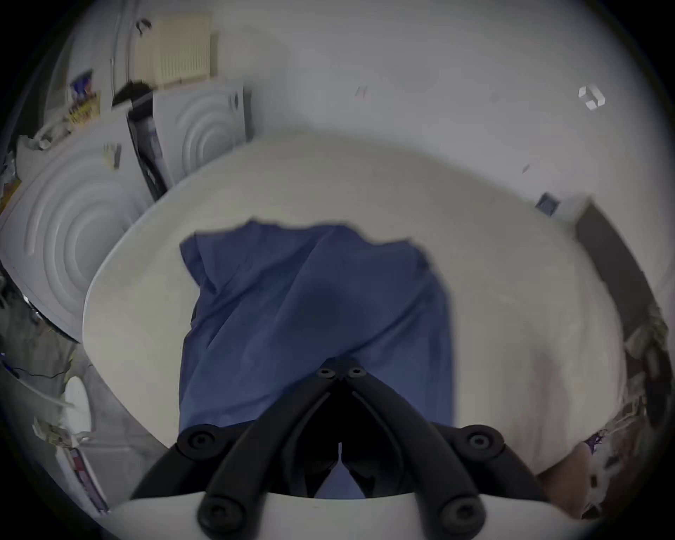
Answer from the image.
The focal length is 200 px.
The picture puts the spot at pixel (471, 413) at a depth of 19.1 centimetres.
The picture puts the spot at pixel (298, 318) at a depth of 23.4 centimetres.
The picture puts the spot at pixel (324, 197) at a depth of 40.7 centimetres.
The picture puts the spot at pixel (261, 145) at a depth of 57.1 centimetres.
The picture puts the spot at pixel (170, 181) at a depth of 53.0 centimetres.
